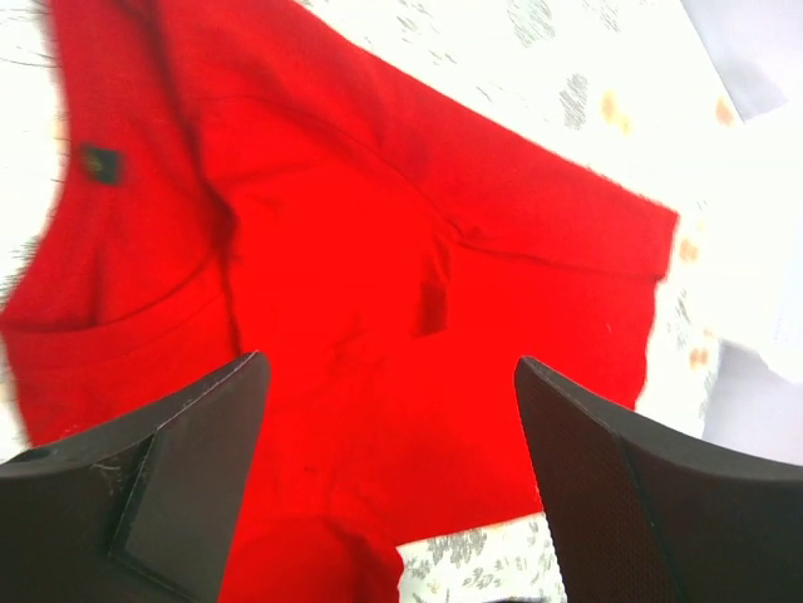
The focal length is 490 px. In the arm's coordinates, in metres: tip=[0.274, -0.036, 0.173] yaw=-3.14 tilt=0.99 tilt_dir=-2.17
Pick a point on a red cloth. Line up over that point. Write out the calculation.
Red cloth: at (310, 210)
Going straight down, the gripper lands at: (203, 314)
Offset right in the picture ≈ 0.062 m
Offset up in the picture ≈ 0.059 m
Picture right, in the arm's axes = (cos(yaw), sin(yaw)) = (cos(-3.14), sin(-3.14)) = (-1.000, -0.002)
Picture up, in the arm's axes = (-sin(yaw), cos(yaw)) = (0.002, -1.000)
Move = offset right × picture right + offset up × picture up = 0.062 × (-1.000, -0.002) + 0.059 × (0.002, -1.000) = (-0.062, -0.059) m
Goal = tip + move = (0.274, -0.036) + (-0.062, -0.059) = (0.212, -0.095) m
Length of the move = √((-0.062)² + (-0.059)²) = 0.086 m
Already lined up (within 0.02 m)? 0.086 ≥ 0.02, so no
